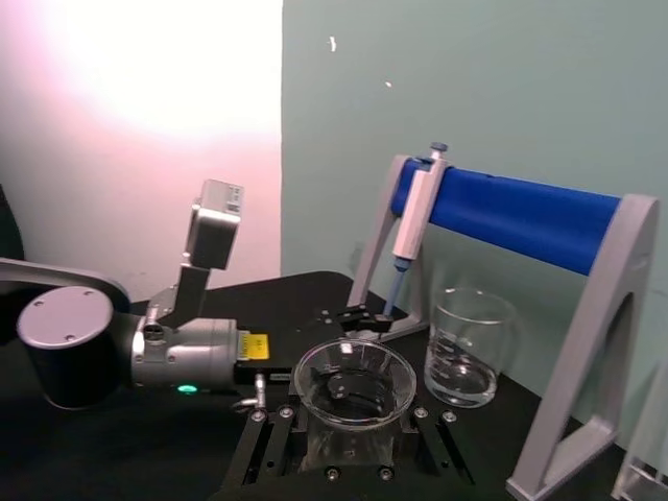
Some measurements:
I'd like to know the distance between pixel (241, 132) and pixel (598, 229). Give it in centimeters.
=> 80.1 centimeters
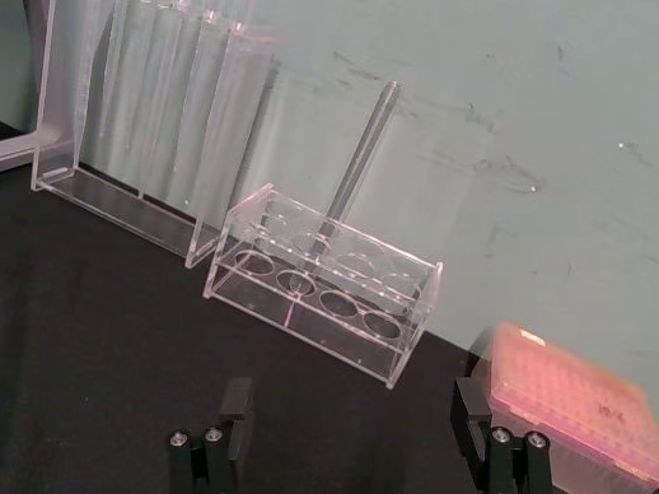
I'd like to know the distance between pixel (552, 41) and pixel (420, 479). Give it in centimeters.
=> 29.2 centimeters
